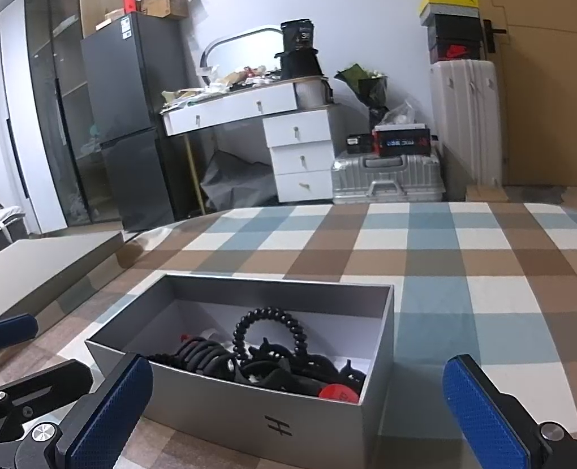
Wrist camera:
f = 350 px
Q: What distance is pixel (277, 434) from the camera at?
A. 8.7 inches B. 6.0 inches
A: B.
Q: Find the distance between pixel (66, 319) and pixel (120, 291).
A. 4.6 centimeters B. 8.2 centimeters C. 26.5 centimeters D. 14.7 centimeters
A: B.
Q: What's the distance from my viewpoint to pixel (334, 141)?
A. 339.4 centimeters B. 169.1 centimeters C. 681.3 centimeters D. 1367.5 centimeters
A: B.
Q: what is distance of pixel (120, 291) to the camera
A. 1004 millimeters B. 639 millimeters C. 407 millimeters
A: C.
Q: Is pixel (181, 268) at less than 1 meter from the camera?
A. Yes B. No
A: A.
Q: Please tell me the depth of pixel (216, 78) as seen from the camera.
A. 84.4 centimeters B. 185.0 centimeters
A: B.
